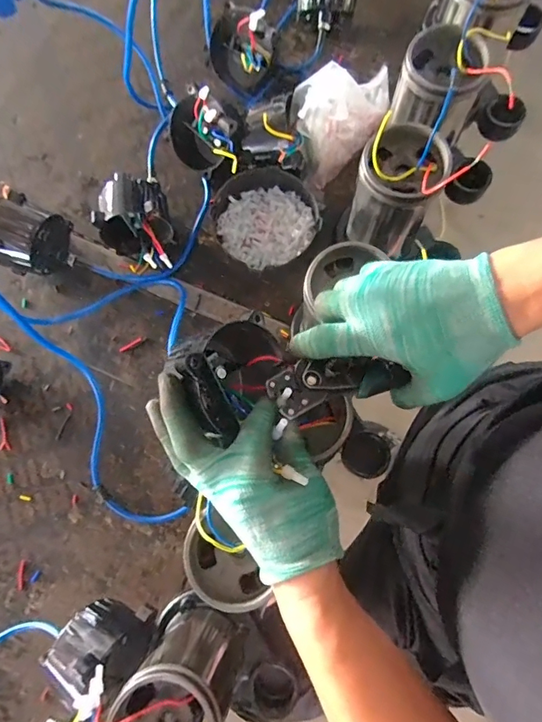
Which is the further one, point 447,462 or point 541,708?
point 447,462

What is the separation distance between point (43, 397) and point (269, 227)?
15.45 inches

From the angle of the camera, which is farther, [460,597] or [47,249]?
[47,249]

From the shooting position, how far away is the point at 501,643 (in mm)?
245

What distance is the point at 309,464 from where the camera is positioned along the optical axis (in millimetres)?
321

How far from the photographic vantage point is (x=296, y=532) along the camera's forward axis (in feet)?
0.943

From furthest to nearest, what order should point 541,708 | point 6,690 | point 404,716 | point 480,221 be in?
point 480,221 → point 6,690 → point 404,716 → point 541,708

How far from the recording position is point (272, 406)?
0.319 metres

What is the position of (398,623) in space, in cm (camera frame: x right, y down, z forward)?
(14.0, 28.8, 46.5)

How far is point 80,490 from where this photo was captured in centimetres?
55.8

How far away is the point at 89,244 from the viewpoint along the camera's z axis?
0.626 meters

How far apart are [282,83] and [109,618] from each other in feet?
2.475

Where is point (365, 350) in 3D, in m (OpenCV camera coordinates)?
(0.070, -0.008, 0.313)

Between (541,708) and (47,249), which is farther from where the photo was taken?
(47,249)

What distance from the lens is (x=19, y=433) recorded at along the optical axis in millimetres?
576

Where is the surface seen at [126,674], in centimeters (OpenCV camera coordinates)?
(-15.2, 33.0, 44.5)

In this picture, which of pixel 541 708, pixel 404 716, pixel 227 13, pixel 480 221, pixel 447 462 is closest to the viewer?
pixel 541 708

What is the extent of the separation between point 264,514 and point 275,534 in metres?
0.016

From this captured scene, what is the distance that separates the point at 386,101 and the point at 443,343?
49.1 cm

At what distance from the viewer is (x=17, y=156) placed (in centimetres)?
65.8

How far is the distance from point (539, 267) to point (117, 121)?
0.630 m

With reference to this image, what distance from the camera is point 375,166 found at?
0.424 m

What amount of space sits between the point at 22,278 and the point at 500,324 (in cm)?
61.7
